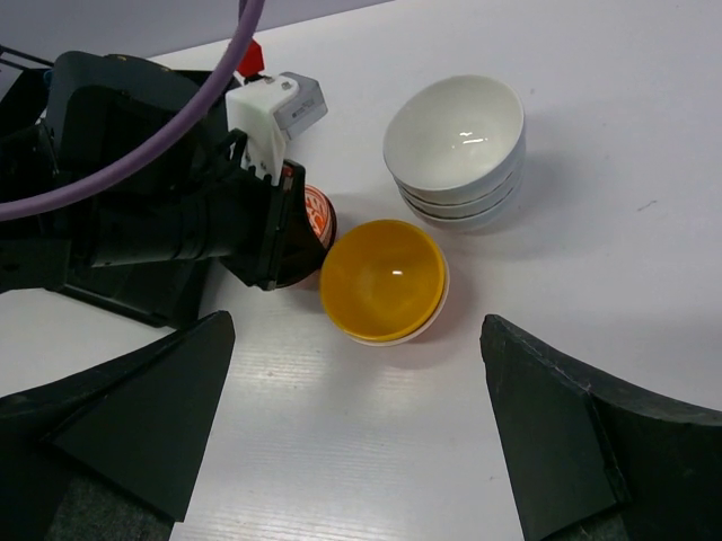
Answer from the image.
Measured from the camera, the farther of pixel (615,416) and the white bowls at (455,135) is the white bowls at (455,135).
Depth-wise, of pixel (610,380) and pixel (701,117), the nearer is pixel (610,380).
Seen from the camera, the yellow bowl at (385,277) lies at a depth of 42.3 cm.
The distance from the camera to pixel (244,214) is 30.9 cm.
Pixel (231,105) is at a depth of 29.5 cm.
